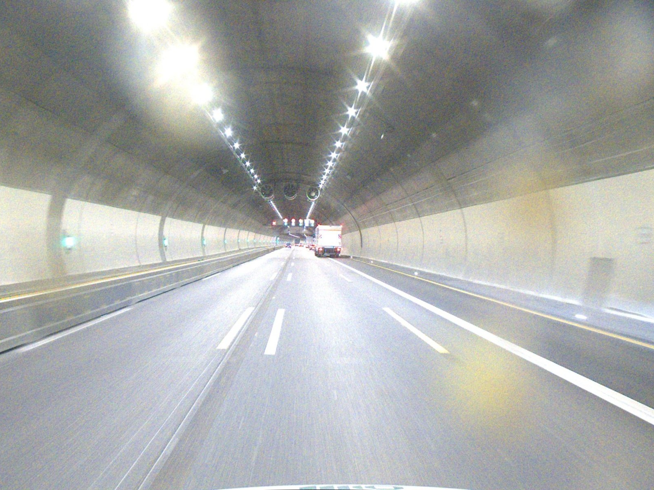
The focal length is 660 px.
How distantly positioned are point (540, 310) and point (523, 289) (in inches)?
220

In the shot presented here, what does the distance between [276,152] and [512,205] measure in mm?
30487

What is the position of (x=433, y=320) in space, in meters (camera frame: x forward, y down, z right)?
(13.55, 1.47, 2.17)

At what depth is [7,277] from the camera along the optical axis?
2077 cm

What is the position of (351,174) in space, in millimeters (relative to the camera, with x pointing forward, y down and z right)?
(50188, -5082, 1847)

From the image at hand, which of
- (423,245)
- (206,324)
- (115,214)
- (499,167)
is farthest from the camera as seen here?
(423,245)

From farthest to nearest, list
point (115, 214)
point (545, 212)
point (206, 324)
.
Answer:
point (115, 214) > point (545, 212) > point (206, 324)

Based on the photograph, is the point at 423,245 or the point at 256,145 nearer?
the point at 423,245

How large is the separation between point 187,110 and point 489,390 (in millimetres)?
25410

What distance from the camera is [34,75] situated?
17.9m

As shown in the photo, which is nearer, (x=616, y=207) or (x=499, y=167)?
(x=616, y=207)

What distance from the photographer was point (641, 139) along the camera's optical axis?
13.4m

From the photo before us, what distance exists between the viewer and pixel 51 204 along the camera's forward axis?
24681 mm

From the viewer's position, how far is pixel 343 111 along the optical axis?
3184 centimetres

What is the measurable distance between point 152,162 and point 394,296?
63.5ft

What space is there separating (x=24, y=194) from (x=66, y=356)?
15322mm

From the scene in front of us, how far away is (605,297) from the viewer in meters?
15.6

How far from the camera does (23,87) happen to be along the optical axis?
17925 millimetres

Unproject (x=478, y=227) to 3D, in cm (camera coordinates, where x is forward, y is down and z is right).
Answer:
(2705, -68, 620)

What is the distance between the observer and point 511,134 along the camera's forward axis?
19.5 metres

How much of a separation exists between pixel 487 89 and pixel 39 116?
43.9 ft

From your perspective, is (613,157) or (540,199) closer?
(613,157)

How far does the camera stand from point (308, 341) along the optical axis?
33.7 feet
